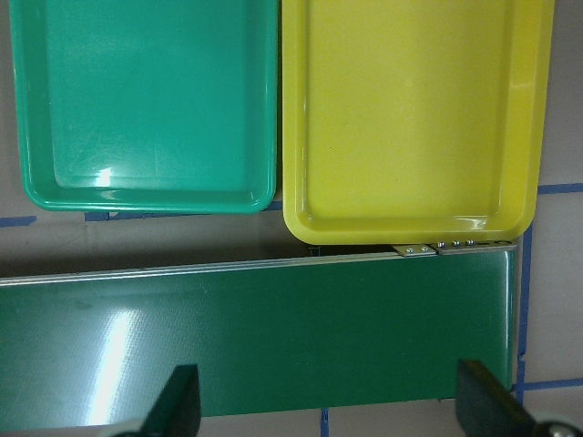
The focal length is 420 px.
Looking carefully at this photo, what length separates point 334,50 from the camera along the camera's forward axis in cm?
43.5

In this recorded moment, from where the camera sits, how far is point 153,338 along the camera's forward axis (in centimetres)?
40.6

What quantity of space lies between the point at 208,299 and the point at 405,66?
0.31 m

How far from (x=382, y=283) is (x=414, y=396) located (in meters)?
0.12

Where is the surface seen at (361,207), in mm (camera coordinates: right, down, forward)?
(71, -9, 463)

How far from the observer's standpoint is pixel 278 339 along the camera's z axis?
410 mm

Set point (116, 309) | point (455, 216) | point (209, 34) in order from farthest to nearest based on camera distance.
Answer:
point (455, 216) → point (209, 34) → point (116, 309)

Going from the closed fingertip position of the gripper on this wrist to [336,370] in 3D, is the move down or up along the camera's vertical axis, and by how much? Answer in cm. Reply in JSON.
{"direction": "down", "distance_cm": 9.4}

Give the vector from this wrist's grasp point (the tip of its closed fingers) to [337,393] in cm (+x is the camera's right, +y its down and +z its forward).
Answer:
(3.0, 11.8, 26.2)

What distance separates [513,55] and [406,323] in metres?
0.30

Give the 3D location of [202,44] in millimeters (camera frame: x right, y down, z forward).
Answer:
(-96, -175, 429)

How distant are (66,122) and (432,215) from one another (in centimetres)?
40.2

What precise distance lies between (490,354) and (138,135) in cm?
42.4

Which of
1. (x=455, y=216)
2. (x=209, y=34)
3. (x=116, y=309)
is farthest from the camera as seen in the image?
(x=455, y=216)

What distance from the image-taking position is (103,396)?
413 mm

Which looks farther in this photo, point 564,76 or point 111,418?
point 564,76

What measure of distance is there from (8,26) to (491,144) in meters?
0.52

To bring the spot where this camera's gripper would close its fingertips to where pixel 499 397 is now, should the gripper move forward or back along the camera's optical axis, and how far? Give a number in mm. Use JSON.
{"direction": "back", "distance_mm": 42}

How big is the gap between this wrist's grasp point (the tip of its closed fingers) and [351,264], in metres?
0.25

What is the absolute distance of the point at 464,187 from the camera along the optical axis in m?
0.47

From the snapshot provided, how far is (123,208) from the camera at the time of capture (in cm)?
42.9

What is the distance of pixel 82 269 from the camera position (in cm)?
46.4

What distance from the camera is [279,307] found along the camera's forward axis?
405mm

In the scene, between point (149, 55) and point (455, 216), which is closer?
point (149, 55)

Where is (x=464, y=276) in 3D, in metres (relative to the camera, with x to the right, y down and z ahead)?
(0.162, 0.059, 0.408)

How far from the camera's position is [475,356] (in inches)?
16.61
